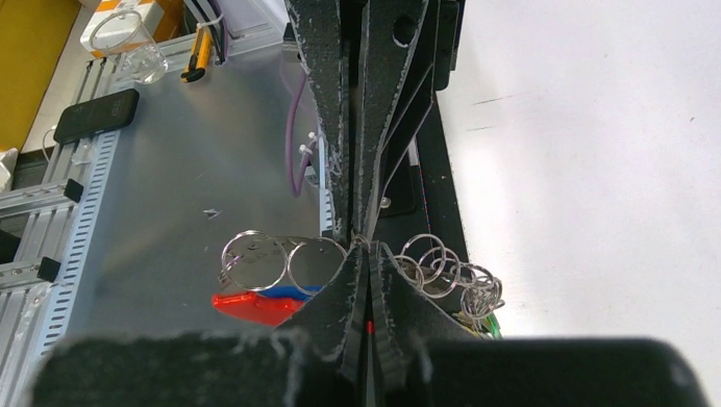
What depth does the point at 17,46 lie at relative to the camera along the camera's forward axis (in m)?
2.12

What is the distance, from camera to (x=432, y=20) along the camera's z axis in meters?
0.16

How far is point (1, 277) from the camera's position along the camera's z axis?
617mm

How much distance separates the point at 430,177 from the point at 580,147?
0.567ft

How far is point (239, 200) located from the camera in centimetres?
59.2

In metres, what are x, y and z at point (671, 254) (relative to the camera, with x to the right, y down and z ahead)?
(0.300, 0.049, 0.422)

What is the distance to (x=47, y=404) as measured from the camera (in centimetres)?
3.1

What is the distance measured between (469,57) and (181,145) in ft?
1.42

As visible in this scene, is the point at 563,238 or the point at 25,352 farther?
the point at 25,352

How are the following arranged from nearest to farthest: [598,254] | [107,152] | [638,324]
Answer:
[638,324]
[598,254]
[107,152]

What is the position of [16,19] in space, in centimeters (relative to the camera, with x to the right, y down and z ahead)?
(-161.7, -86.7, 213.0)

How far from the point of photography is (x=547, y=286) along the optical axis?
0.44 m

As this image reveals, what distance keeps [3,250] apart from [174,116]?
0.31 meters

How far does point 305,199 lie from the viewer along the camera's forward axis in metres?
0.56

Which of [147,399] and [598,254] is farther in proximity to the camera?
[598,254]

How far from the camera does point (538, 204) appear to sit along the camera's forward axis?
1.582 feet

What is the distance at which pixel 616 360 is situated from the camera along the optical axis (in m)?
0.03

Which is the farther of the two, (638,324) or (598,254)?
(598,254)

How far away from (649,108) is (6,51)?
100.94 inches

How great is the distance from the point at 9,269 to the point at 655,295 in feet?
2.55

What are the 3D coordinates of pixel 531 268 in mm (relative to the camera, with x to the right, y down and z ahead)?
(174, 66, 452)

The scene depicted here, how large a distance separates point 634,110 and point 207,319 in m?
0.55

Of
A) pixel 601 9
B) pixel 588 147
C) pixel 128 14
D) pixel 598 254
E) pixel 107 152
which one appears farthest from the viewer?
pixel 128 14
